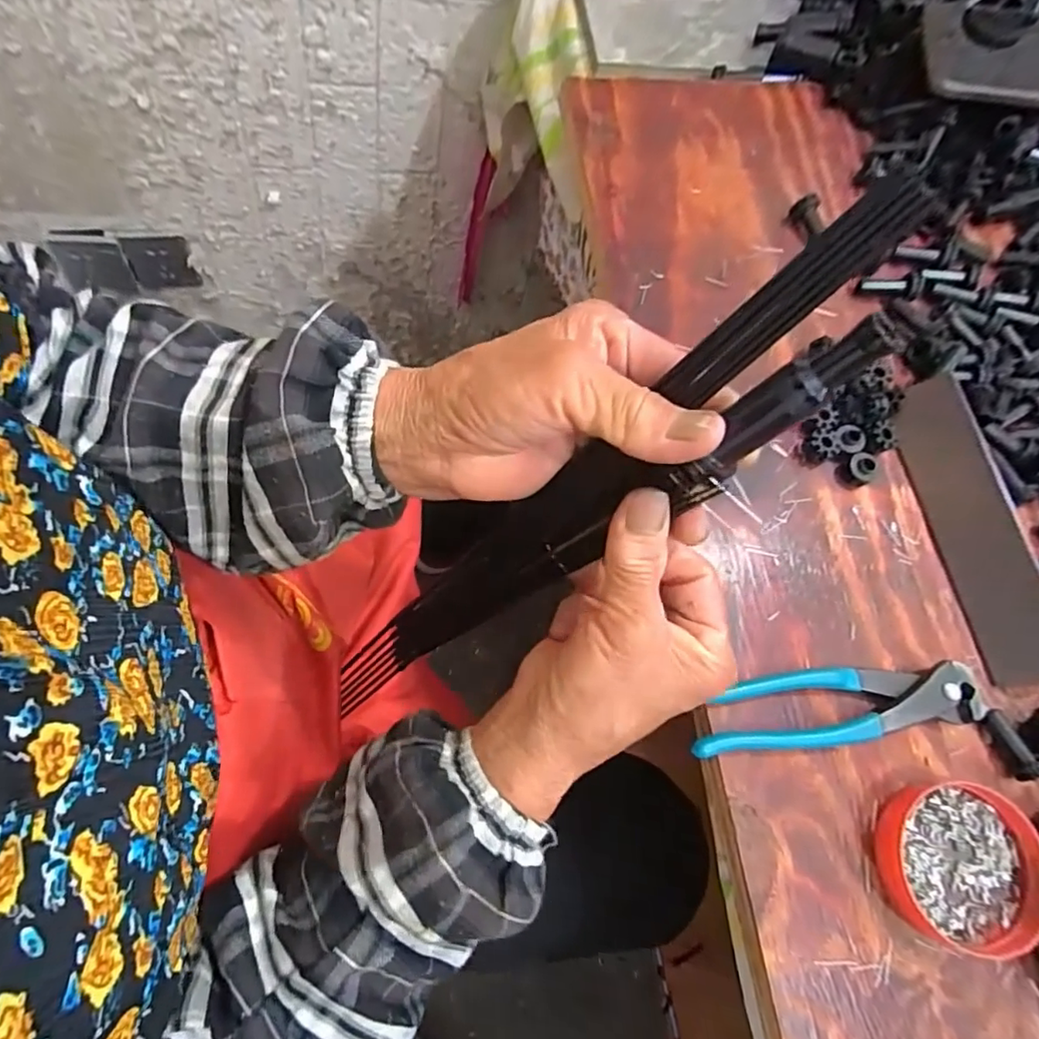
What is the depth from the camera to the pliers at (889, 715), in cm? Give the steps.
Edge pixels: (695, 741), (985, 715)
Physical span parallel to the image plane ≈ 15.8 cm
Span in the image = sqrt((985 - 695)^2 + (741 - 715)^2) = 291 px
Focal length ≈ 580 px
Distance from the camera = focal length * physical span / span in the image = 580 * 15.8 / 291 = 31.5 cm
